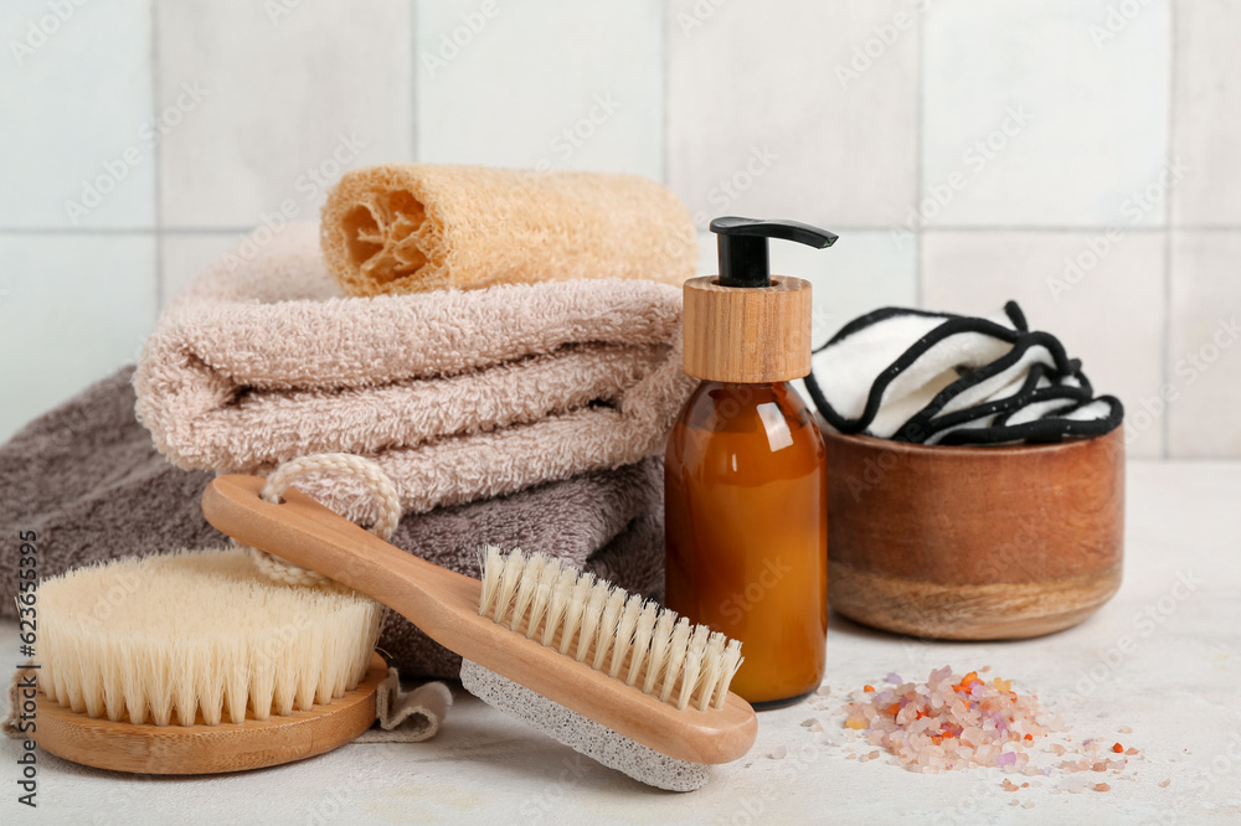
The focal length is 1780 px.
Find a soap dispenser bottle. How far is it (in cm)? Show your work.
Location: (750, 466)
Endpoints: (742, 221), (757, 705)
Apparent size = √((757 − 742)² + (705 − 221)²) = 484 px
Actual size ≈ 16.9 cm
Depth = focal length × actual size / apparent size = 1780 × 16.9 / 484 = 62.2 cm
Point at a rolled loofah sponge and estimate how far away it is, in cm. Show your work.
Location: (500, 227)
Endpoints: (322, 227), (694, 235)
Apparent size = √((694 − 322)² + (235 − 227)²) = 372 px
Actual size ≈ 13.8 cm
Depth = focal length × actual size / apparent size = 1780 × 13.8 / 372 = 66.0 cm
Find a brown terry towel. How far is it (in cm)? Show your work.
Location: (412, 378)
Endpoints: (139, 368), (690, 383)
Apparent size = √((690 − 139)² + (383 − 368)²) = 551 px
Actual size ≈ 19.9 cm
Depth = focal length × actual size / apparent size = 1780 × 19.9 / 551 = 64.3 cm
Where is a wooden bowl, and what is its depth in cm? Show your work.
Location: (974, 535)
Endpoints: (828, 540), (1123, 530)
Apparent size = √((1123 − 828)² + (540 − 530)²) = 295 px
Actual size ≈ 11.2 cm
Depth = focal length × actual size / apparent size = 1780 × 11.2 / 295 = 67.6 cm
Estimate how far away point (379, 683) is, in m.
0.605
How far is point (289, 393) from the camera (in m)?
0.640
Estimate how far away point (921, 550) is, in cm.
66.9
